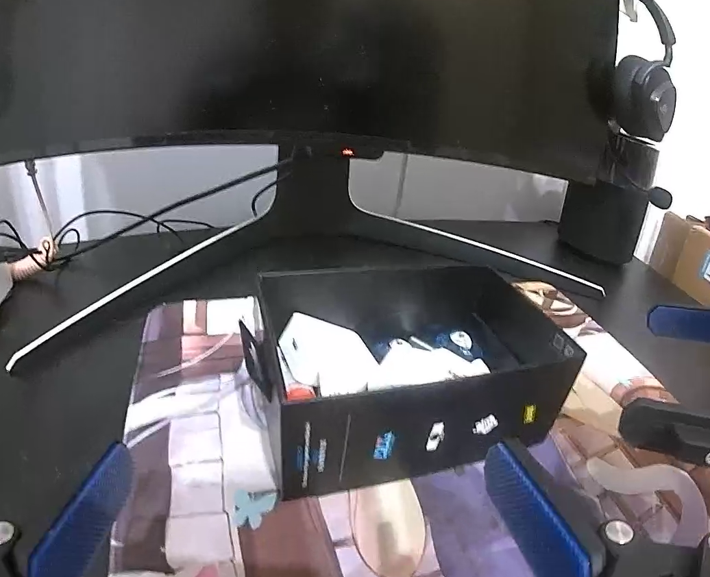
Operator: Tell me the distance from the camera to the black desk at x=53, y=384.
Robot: Estimated at 24.6cm.
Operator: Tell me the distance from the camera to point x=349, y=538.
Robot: Estimated at 18.2cm.
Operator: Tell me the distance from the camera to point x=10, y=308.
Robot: Estimated at 32.3cm.
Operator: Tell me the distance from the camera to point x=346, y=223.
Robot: Estimated at 54.0cm.
